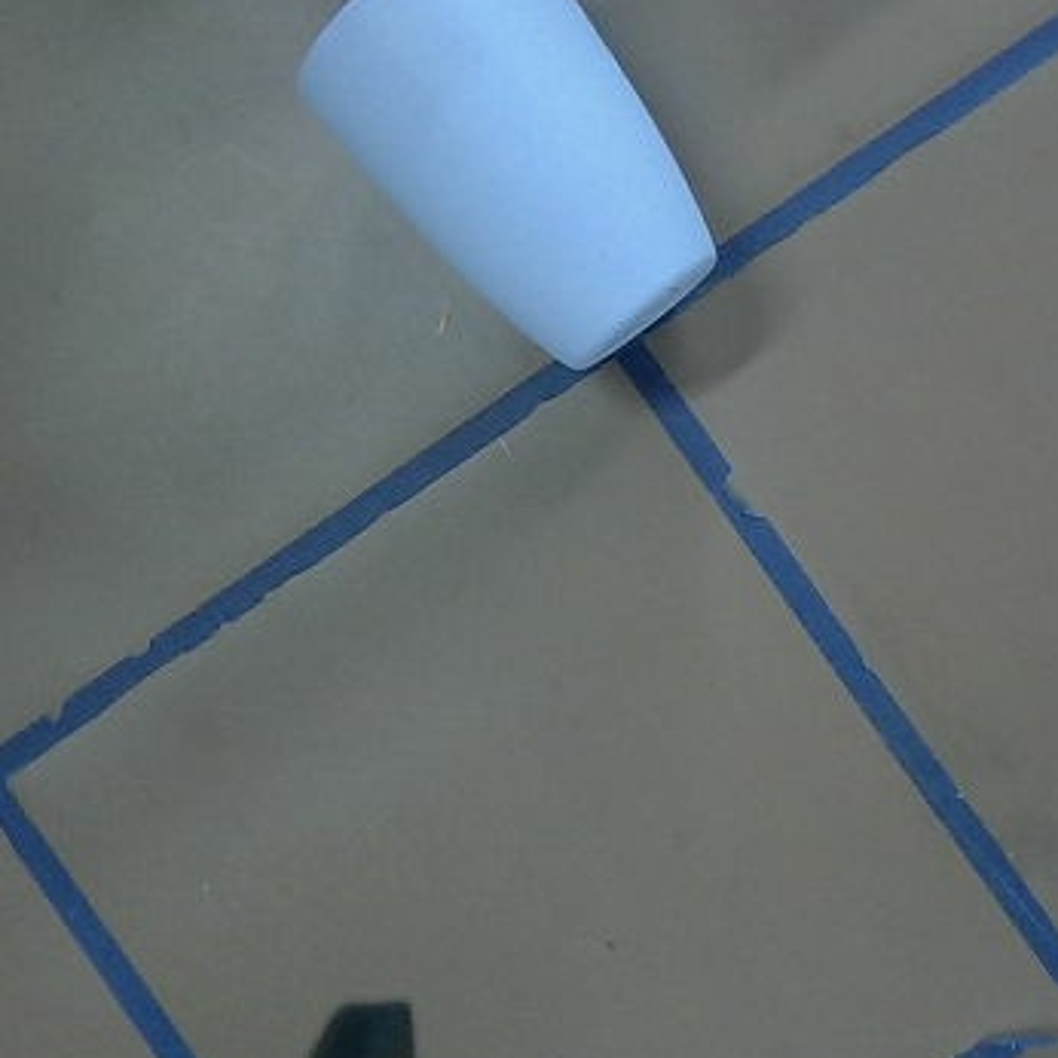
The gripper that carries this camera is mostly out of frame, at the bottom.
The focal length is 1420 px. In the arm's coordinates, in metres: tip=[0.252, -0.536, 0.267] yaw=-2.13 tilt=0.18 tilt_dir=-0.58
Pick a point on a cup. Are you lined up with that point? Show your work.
Cup: pixel (466, 74)
Spot straight below the gripper: (789, 769)
Offset right in the picture ~ -0.080 m
Offset up in the picture ~ 0.188 m
Picture right, in the arm's axes = (cos(yaw), sin(yaw)) = (cos(-2.13), sin(-2.13)) = (-0.531, -0.848)
Picture up, in the arm's axes = (-sin(yaw), cos(yaw)) = (0.848, -0.531)
Move = offset right * picture right + offset up * picture up = -0.080 * (-0.531, -0.848) + 0.188 * (0.848, -0.531) = (0.202, -0.032) m
Goal = tip + move = (0.252, -0.536) + (0.202, -0.032) = (0.454, -0.568) m
Length of the move = sqrt(0.202**2 + (-0.032)**2) = 0.205 m
Lined up (within 0.02 m)? 0.205 >= 0.02, so no
